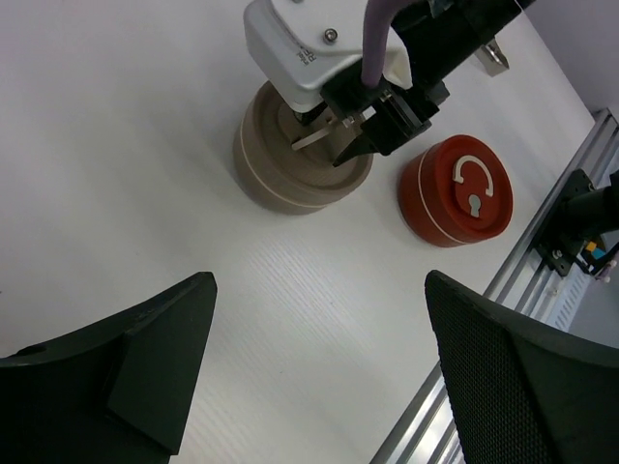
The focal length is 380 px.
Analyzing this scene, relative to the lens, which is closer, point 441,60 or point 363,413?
point 441,60

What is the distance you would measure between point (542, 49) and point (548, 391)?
774 mm

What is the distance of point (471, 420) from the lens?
0.339 ft

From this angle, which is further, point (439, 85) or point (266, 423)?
point (266, 423)

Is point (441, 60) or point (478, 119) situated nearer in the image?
point (441, 60)

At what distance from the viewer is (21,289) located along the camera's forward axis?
9.95 inches

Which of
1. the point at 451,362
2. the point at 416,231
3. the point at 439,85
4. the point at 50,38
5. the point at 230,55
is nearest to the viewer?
the point at 451,362

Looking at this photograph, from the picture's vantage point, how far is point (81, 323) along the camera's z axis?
0.866 feet

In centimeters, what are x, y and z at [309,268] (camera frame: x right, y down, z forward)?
(-0.4, 3.3, 35.4)

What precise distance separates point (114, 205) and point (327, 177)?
6.62 inches

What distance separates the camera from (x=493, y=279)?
0.465 metres

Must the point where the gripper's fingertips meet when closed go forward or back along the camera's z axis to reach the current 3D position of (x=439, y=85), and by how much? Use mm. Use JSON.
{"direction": "forward", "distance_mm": 79}

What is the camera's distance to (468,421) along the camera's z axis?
10.5cm

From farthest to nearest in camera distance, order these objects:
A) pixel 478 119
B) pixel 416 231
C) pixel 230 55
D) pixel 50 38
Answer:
pixel 478 119 → pixel 416 231 → pixel 230 55 → pixel 50 38

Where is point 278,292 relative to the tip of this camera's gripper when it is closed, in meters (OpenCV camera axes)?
(-0.033, 0.034, 0.186)

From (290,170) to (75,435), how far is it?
0.808 ft

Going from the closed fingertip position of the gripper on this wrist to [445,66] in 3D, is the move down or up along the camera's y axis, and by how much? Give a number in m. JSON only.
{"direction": "up", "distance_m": 0.111}

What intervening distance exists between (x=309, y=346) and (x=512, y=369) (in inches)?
10.64

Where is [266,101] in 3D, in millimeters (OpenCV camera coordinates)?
(-38, -103, 298)

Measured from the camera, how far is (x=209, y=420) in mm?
287

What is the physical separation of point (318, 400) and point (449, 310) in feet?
0.805

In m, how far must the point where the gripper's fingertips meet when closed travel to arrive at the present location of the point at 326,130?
0.167

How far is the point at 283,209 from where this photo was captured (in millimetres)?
341

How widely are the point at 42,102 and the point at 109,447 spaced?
299 millimetres

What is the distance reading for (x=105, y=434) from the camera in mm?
76

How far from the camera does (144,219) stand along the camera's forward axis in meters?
0.298

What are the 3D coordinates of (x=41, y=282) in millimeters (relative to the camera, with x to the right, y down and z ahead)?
(-189, 35, 259)
